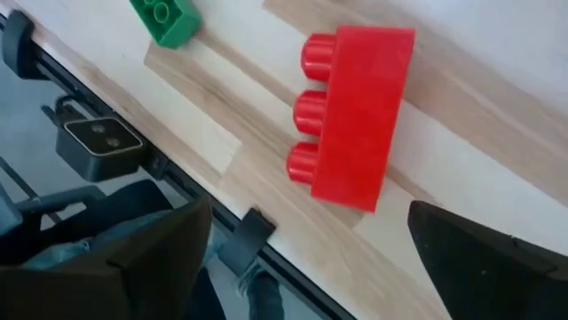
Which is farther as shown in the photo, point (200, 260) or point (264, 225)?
point (264, 225)

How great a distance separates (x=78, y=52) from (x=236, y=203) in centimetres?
20.4

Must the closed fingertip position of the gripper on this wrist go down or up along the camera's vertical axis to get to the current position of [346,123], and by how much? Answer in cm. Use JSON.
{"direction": "up", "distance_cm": 3.9}

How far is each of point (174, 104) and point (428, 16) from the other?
0.187 meters

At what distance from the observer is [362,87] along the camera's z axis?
148 millimetres

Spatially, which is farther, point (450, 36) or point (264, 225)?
point (264, 225)

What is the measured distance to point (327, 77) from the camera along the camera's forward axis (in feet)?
0.527

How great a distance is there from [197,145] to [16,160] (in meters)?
1.912

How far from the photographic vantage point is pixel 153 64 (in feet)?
0.766

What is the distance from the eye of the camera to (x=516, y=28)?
14.4 centimetres

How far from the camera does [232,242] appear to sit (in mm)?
226

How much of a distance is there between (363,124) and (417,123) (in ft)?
0.136

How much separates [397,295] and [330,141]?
0.118 metres

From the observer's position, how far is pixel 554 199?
0.151m

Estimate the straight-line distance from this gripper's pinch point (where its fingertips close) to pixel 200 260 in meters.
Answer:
0.043

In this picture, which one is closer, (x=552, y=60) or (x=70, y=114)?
(x=552, y=60)

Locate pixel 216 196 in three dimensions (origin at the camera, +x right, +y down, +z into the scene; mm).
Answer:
(-55, 28, 234)

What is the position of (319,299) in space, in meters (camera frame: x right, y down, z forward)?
(0.026, 0.104, 0.217)

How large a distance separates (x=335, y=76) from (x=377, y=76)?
0.069 ft

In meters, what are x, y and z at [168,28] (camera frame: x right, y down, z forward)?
(-0.080, -0.091, 0.197)

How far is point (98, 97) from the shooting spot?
26.5 cm

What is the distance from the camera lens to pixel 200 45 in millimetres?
214

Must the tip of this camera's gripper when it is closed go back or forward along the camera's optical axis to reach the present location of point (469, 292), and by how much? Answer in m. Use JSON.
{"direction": "back", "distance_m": 0.032}

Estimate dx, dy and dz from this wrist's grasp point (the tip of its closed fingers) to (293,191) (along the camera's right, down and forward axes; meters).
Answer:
(-0.004, 0.003, 0.099)

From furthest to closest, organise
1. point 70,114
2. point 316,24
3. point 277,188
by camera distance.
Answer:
point 70,114 > point 277,188 > point 316,24

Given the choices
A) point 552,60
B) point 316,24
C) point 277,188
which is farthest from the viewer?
point 277,188

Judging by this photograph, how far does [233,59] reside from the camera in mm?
206
